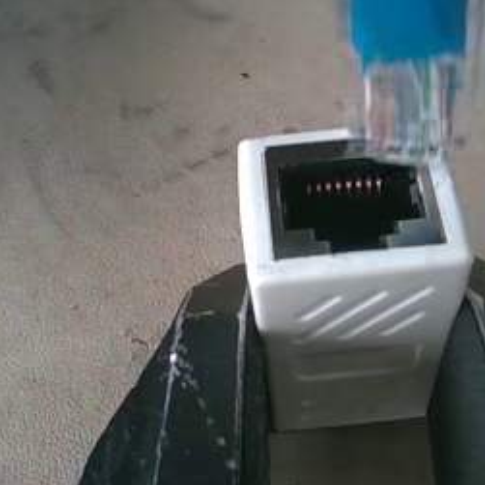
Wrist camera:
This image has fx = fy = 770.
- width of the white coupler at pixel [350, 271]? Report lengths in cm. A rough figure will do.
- 2 cm
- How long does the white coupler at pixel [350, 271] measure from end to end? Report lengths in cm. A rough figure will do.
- 3 cm
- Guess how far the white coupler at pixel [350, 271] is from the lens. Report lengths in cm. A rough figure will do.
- 7 cm
